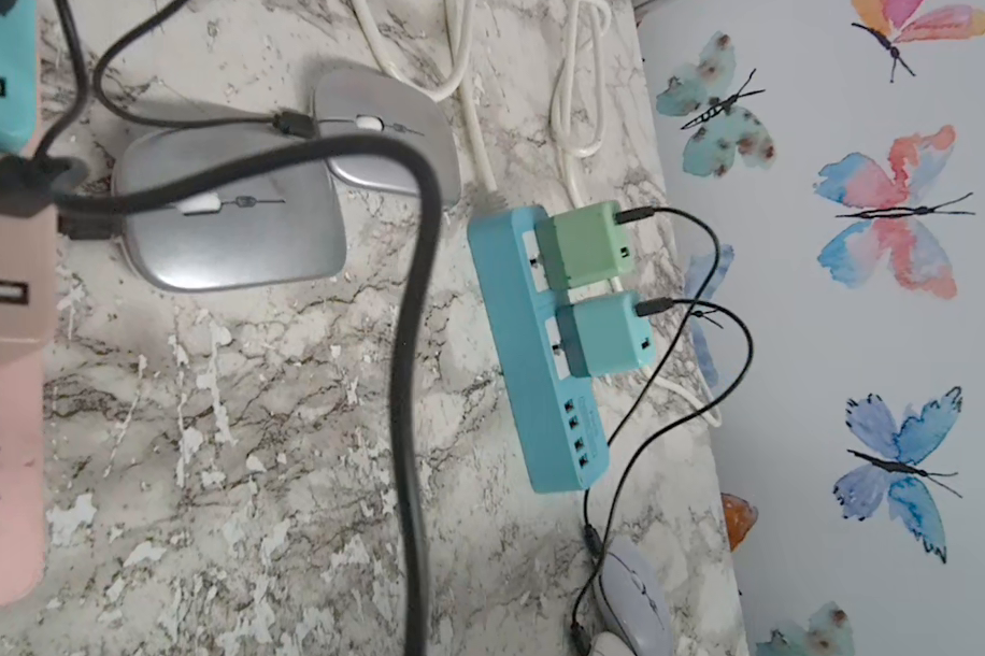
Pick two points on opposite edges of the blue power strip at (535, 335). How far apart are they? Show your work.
Real size ≈ 15.6 cm
Opposite edges: (504, 212), (575, 490)
Size in the image = √((575 - 504)² + (490 - 212)²) = 287 px
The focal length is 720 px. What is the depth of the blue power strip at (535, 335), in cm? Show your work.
Distance = focal length · real size / size in the image = 720 · 15.6 / 287 = 39.1 cm
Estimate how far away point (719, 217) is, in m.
0.782
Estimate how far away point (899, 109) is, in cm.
68.3
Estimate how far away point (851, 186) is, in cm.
70.5
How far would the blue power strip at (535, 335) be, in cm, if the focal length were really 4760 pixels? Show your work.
Distance = focal length · real size / size in the image = 4760 · 15.6 / 287 = 258.7 cm
